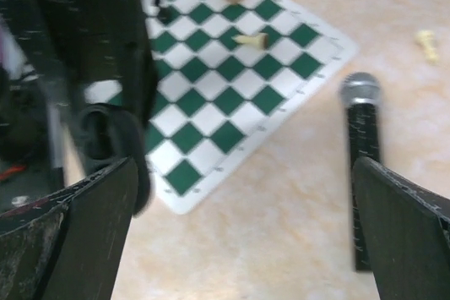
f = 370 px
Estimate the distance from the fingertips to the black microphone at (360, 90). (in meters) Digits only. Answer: 0.314
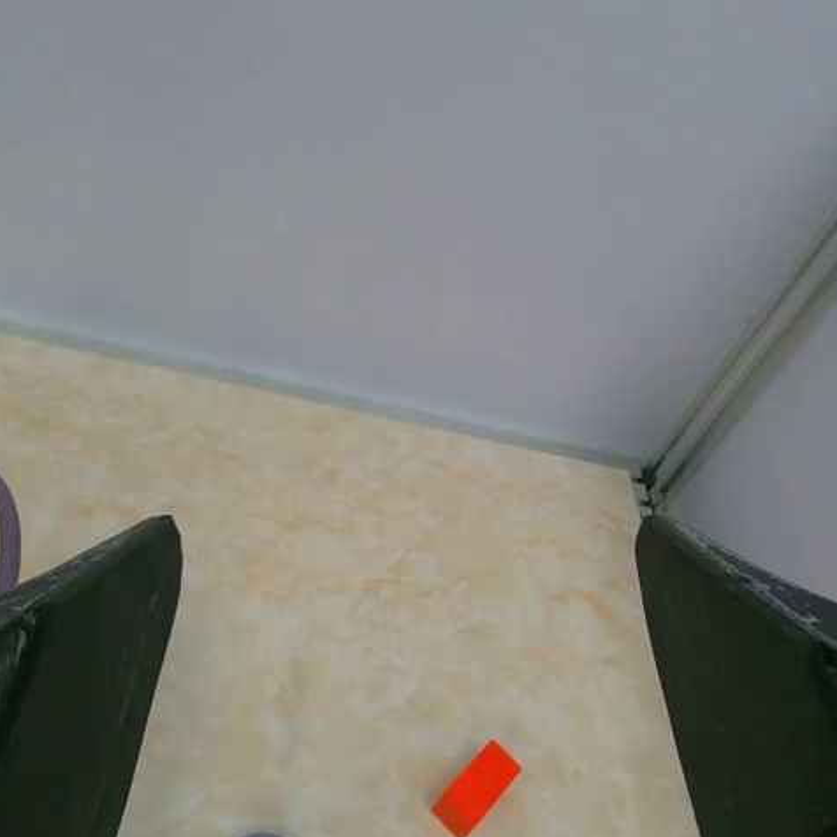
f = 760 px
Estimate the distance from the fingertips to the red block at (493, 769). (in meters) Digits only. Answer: 0.353
